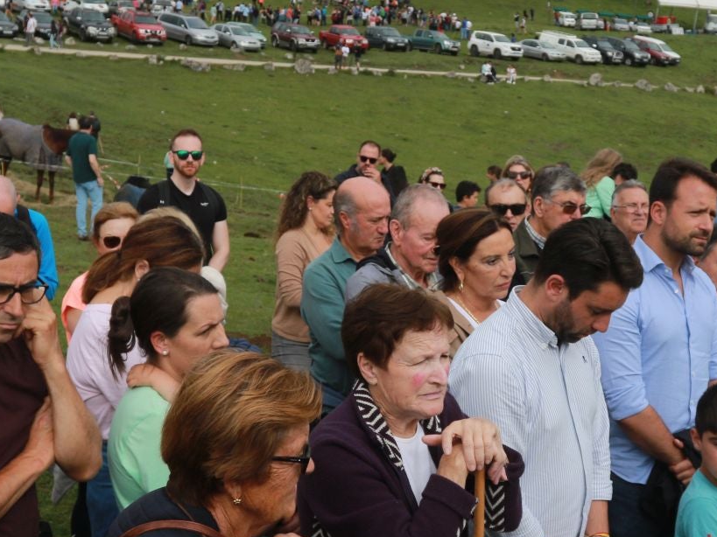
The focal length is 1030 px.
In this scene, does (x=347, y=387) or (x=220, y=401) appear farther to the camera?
(x=347, y=387)

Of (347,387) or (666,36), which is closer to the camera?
(347,387)

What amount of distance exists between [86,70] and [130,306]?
3208 cm

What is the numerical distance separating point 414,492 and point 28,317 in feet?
4.63

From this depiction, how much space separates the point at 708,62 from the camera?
175 feet

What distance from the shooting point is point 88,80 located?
3257cm

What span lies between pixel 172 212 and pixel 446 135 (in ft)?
89.3

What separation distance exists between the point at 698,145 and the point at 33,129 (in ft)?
74.9

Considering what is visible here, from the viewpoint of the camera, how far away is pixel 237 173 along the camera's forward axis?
24017 mm

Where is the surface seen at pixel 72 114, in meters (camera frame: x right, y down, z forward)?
(-6.92, -3.78, 25.84)

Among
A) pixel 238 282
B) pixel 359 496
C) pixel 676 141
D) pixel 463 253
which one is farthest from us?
pixel 676 141

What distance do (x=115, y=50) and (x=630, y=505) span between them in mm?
37812

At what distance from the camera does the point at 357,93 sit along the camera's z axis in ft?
118

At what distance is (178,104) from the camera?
31.3 m

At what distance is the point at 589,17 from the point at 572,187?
5772 centimetres

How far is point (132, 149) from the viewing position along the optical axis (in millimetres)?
25034

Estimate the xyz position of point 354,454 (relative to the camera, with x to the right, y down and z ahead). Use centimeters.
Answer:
(-1, 62, 347)

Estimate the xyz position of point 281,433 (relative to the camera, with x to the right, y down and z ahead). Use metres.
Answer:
(-0.20, 0.43, 2.73)

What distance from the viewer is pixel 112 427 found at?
3.73 meters

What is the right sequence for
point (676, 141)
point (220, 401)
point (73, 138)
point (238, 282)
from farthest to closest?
1. point (676, 141)
2. point (73, 138)
3. point (238, 282)
4. point (220, 401)

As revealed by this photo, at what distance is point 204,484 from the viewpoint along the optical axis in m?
2.74

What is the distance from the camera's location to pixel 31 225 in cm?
604

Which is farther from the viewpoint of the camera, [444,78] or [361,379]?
[444,78]
